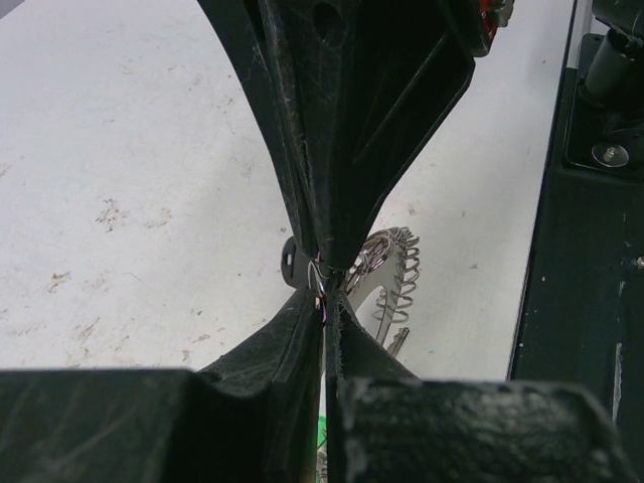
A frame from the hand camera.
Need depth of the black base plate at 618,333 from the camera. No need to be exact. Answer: Roughly 12 inches.
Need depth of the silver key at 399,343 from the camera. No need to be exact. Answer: Roughly 12 inches.
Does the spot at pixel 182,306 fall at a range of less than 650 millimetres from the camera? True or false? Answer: True.
